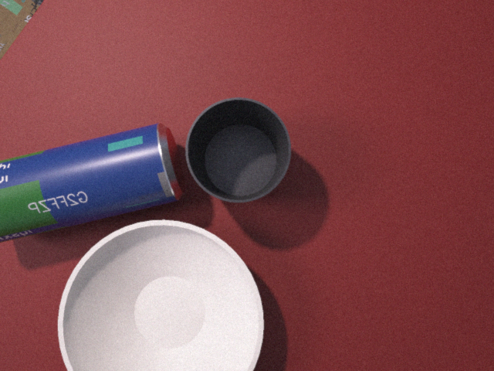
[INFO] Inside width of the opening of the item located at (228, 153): 6 cm
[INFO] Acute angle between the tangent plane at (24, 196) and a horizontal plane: 9°
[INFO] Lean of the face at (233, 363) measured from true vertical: 46°
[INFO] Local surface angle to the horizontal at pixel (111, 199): 43°
